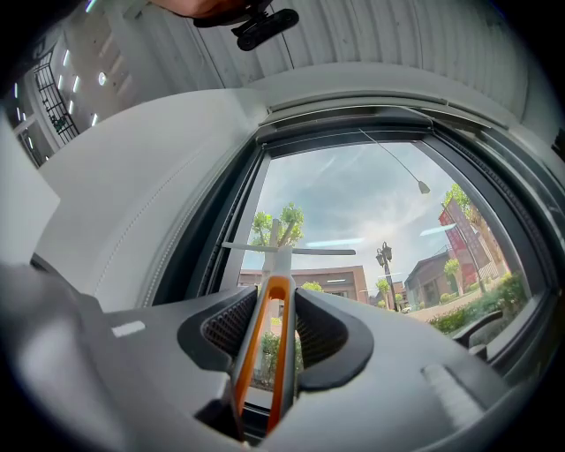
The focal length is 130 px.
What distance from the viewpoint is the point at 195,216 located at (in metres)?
0.247

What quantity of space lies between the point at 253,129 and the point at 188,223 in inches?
24.43

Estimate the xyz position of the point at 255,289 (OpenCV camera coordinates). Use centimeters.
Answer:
(-1.8, 5.2, 9.7)

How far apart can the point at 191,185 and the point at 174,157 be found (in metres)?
0.069

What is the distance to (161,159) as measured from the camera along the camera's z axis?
0.184 meters

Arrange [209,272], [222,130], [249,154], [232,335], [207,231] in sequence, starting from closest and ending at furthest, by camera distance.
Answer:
[232,335] < [209,272] < [207,231] < [222,130] < [249,154]

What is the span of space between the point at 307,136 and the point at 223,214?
44.9 cm

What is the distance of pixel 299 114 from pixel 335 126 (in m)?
0.221

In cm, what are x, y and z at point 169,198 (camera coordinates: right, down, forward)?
(-20.3, -4.5, 20.3)

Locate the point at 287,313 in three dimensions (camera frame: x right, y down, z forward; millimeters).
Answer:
(6, 63, 81)

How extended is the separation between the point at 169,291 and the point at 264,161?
19.66 inches

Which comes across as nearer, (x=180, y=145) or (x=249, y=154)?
(x=180, y=145)

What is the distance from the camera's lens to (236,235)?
10.71 inches

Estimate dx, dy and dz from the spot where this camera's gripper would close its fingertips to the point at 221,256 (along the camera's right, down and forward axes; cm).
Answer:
(-9.9, 0.9, 12.3)

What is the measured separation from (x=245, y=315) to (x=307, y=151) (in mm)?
591

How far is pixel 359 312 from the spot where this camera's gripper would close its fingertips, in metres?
0.072

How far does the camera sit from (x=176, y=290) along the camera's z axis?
0.549 feet

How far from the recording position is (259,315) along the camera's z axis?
3.29 inches

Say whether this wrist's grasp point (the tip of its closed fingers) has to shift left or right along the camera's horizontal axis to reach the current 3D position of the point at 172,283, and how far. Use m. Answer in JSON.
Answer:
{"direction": "left", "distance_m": 0.161}

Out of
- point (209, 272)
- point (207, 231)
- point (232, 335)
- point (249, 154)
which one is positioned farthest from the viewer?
point (249, 154)

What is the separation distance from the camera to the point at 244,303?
81 mm

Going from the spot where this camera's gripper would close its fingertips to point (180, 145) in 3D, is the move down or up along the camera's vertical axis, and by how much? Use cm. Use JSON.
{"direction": "up", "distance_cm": 21.9}

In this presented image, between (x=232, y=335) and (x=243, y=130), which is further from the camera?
(x=243, y=130)

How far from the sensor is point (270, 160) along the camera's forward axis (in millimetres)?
573

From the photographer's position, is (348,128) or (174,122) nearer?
(174,122)

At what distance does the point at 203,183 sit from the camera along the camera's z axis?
0.290m

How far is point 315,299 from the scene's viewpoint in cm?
7.5
